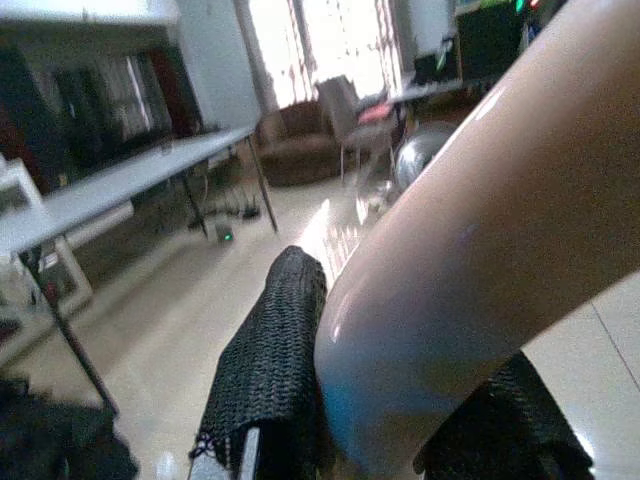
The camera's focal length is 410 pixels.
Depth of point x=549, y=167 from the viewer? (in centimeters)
5.8 cm
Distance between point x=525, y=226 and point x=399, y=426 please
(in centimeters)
3.5 cm
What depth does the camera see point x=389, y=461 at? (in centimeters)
6.3 cm
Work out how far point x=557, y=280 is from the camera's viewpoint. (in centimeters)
6.5 cm
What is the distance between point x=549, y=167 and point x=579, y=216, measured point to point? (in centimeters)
0.8 cm
